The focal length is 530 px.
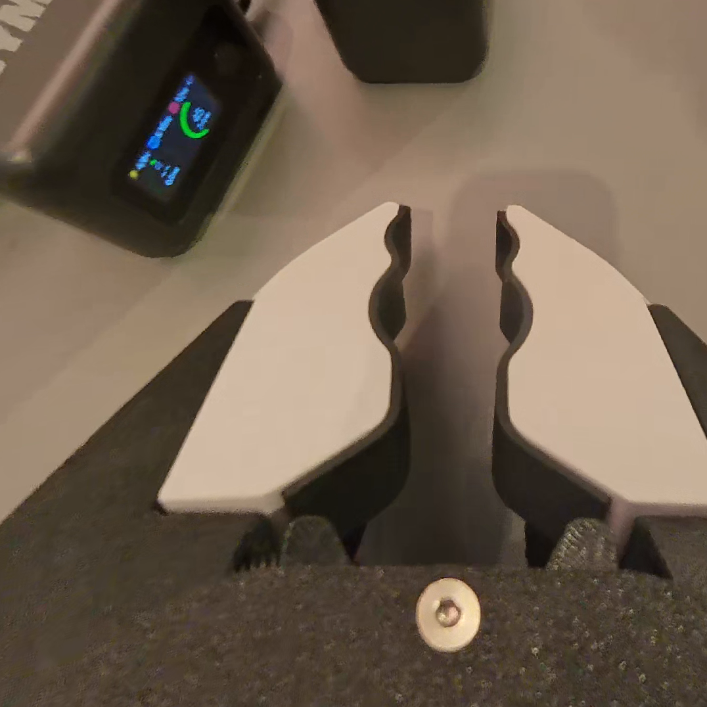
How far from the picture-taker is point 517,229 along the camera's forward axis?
0.349ft

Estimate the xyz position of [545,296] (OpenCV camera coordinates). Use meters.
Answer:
(0.035, -0.011, 0.090)

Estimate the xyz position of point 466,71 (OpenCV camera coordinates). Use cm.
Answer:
(3.6, -8.9, 14.9)

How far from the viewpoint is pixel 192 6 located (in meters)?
0.127

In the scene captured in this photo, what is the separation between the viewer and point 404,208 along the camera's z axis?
12.6 centimetres

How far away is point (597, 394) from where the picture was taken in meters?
0.074

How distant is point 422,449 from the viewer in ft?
0.483

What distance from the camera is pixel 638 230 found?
13.6 cm

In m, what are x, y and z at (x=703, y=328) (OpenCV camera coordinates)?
(0.095, -0.007, 0.129)

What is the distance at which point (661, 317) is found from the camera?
83mm

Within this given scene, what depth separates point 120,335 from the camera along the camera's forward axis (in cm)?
17.4

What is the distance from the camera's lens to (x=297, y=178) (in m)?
0.166
